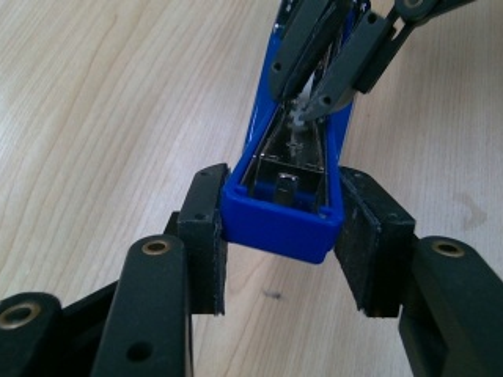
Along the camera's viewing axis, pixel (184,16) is 22.4 cm out.
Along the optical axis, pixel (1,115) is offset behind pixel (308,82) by 7.0 cm.
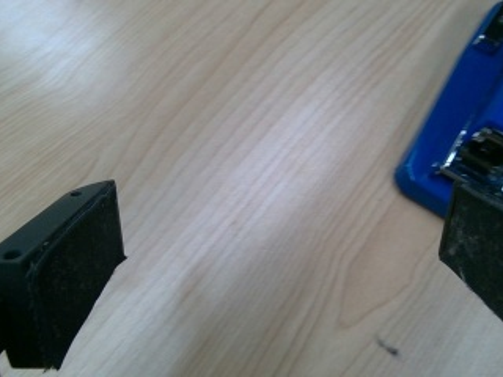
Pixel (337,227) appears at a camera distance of 14.6 cm.
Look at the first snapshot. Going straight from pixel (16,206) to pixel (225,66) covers 13.8 cm.
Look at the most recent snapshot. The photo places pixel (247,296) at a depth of 13.5 cm.
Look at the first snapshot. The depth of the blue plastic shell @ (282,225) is 8.1 cm.
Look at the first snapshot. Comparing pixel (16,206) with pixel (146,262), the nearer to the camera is pixel (146,262).
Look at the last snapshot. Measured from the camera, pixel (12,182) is 15.6 cm away.
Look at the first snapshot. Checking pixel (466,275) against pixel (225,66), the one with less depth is pixel (466,275).
